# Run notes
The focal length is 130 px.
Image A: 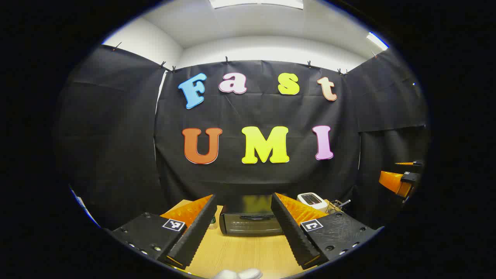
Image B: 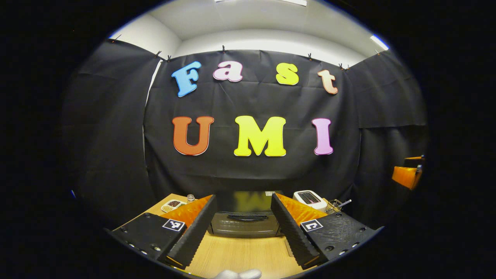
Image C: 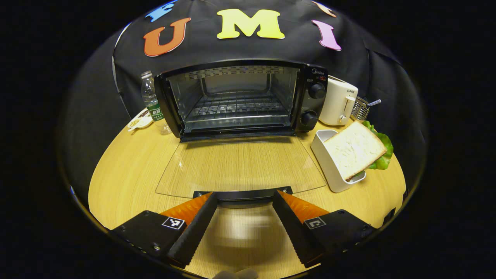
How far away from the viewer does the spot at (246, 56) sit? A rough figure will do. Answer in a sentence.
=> The depth is 47 cm.
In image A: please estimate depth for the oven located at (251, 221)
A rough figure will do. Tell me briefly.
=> About 40 cm from the camera.
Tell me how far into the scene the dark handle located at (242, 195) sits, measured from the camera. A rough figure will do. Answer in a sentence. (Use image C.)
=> The camera is 15 cm from the dark handle located at (242, 195).
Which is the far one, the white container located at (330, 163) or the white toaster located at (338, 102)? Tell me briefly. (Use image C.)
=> Looks like the white toaster.
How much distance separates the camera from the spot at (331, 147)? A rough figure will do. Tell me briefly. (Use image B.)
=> Estimated at 75 cm.
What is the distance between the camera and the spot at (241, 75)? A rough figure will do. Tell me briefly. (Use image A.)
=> About 91 cm from the camera.
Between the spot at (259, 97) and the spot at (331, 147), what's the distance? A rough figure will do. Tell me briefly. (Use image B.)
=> About 67 cm apart.
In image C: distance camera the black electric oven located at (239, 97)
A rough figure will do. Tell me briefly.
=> Estimated at 39 cm.
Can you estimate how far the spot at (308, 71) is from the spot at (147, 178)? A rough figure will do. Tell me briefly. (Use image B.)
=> About 163 cm.
